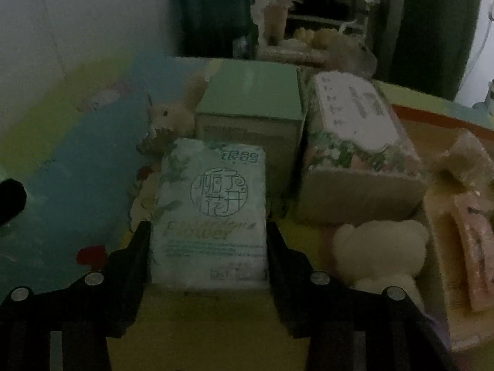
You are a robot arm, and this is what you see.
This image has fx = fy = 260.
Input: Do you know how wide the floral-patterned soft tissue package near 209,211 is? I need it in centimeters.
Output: 4.7 cm
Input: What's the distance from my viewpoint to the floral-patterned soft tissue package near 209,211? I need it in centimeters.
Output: 10.7 cm
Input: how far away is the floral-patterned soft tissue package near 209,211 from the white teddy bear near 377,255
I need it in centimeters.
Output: 9.2 cm
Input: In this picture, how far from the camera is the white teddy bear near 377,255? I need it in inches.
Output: 4.3 in
